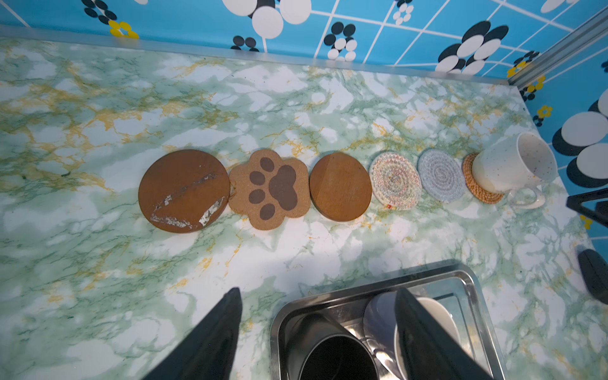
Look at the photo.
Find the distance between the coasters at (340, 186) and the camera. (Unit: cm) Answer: 35.7 cm
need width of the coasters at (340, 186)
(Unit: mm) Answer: 111 mm
